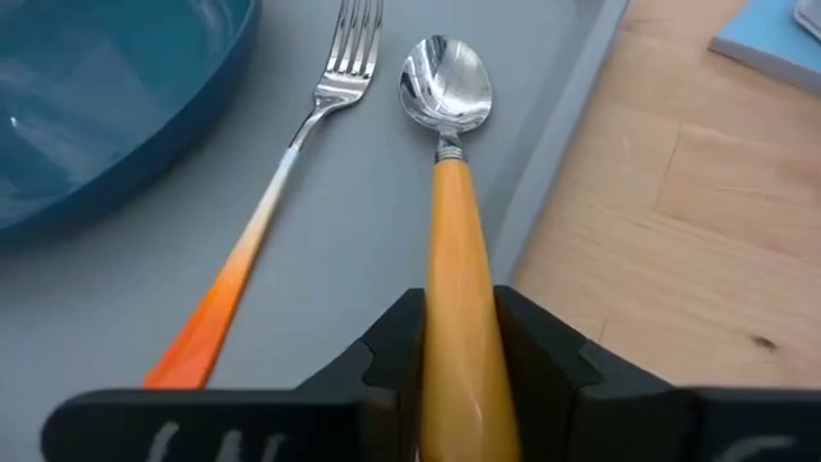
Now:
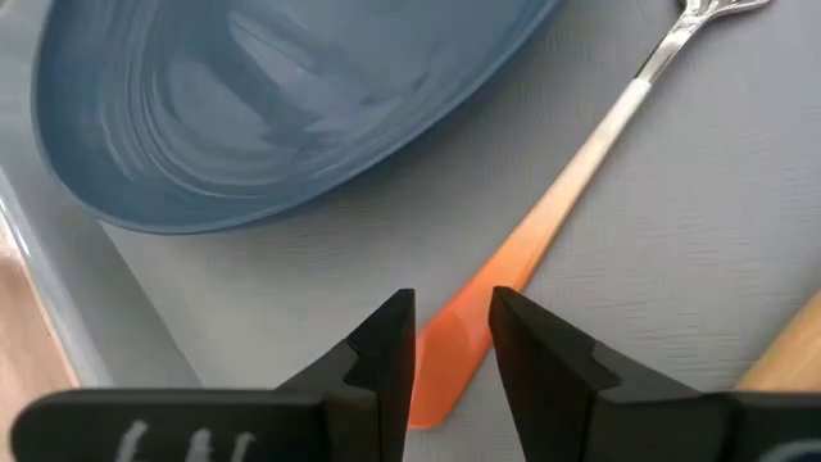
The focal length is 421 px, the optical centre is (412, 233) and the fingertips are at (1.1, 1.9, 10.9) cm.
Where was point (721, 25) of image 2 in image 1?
[336, 115]
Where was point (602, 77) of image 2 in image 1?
[265, 146]
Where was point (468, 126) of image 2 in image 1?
[166, 176]
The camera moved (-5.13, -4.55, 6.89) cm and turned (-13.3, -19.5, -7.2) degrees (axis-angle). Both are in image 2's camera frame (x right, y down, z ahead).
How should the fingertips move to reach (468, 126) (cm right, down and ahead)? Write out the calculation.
Match in image 1: (166, 176)
Lens distortion: small
Without the rotation = (166, 176) rotated by (13.3, 19.5, 7.2) degrees = (337, 64)
Disparity in x = 337 − 468 = -131 px
Pixels from centre = 337 − 412 = -75 px
Depth = (focal length × move right − pixels from centre × move ahead) / disparity = (421 × (-5.13) − (-75) × 6.89) / (-131) = (-2159.73 − (-516.75)) / (-131) = -1642.98 / (-131) = 12.5 cm
Right of the camera = (x − centre x) × depth / focal length = (468 − 412) × 12.5 / 421 = 1.7 cm
Down from the camera = (y − centre y) × depth / focal length = (126 − 233) × 12.5 / 421 = -3.2 cm
From the fingertips = (right, down, depth) − fingertips = (1.7, -3.2, 12.5) − (1.1, 1.9, 10.9) = (0.6, -5.1, 1.6) cm
Would closing now pinch that exact spot? no
